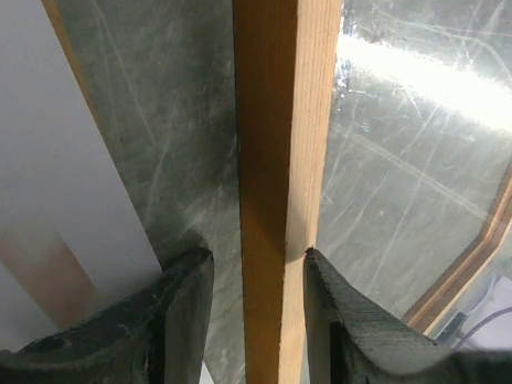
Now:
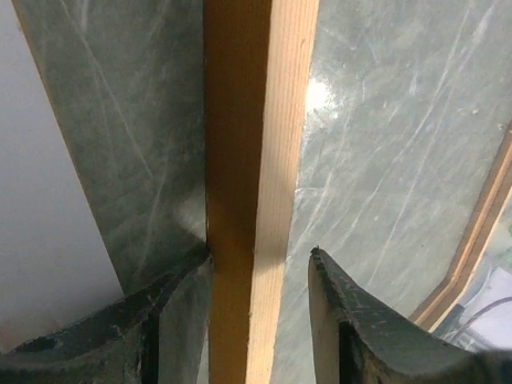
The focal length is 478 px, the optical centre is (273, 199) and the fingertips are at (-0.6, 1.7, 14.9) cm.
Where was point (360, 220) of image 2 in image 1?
[365, 212]
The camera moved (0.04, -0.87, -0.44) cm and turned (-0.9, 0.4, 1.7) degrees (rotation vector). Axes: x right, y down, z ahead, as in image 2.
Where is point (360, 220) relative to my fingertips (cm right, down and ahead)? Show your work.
Match in image 1: (365, 212)
Lens distortion: small
With the camera's turn undone = (365, 212) rotated by (0.9, -0.4, -1.7) degrees = (362, 202)
Shift in y = 202 - 220 = -18 px
Pixels from centre = 202 - 199 = 3 px
Depth = (focal length * move down - pixels from centre * move ahead) / shift = (478 * (-0.87) - 3 * (-0.44)) / (-18) = (-415.86 - (-1.32)) / (-18) = -414.54 / (-18) = 23.0 cm
Right of the camera = (x - centre x) * depth / focal length = (360 - 273) * 23.0 / 478 = 4.2 cm
Down from the camera = (y - centre y) * depth / focal length = (220 - 199) * 23.0 / 478 = 1.0 cm
From the fingertips = (right, down, depth) - fingertips = (4.2, 1.0, 23.0) - (-0.6, 1.7, 14.9) = (4.8, -0.7, 8.1) cm
Would the fingertips close on that exact spot? no
